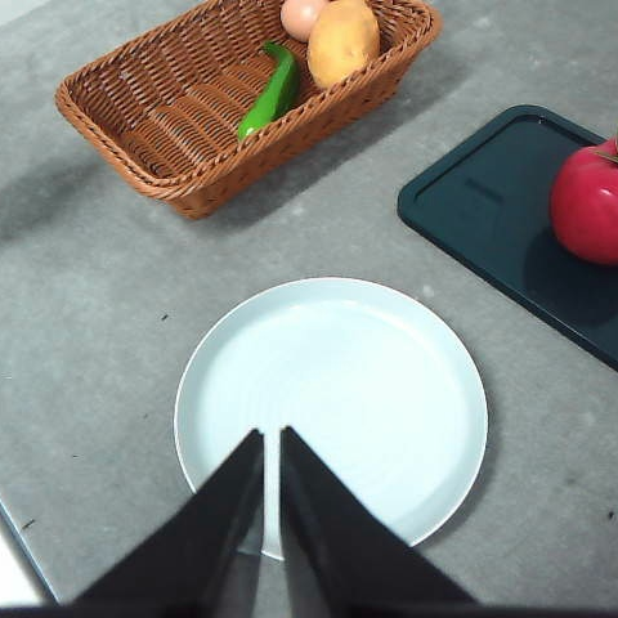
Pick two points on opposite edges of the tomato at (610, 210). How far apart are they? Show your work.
Physical span ~ 7.8 cm
Edges: (610, 140), (610, 264)
Span in pixels = 264 - 140 = 124 px
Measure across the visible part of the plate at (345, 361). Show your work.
Physical span ~ 18.6 cm
Edges: (174, 431), (484, 398)
Span in pixels = sqrt((484 - 174)**2 + (431 - 398)**2) = 312 px
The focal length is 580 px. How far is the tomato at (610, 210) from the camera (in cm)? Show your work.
Depth = focal length * physical span / span in pixels = 580 * 7.8 / 124 = 36.5 cm
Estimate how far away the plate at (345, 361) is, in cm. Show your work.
Depth = focal length * physical span / span in pixels = 580 * 18.6 / 312 = 34.6 cm
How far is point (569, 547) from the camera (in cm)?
30.6
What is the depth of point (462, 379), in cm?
35.6
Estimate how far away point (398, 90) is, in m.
0.527
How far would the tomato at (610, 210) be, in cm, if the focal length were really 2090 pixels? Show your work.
Depth = focal length * physical span / span in pixels = 2090 * 7.8 / 124 = 131.5 cm
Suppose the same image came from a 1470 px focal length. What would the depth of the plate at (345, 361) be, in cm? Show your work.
Depth = focal length * physical span / span in pixels = 1470 * 18.6 / 312 = 87.6 cm
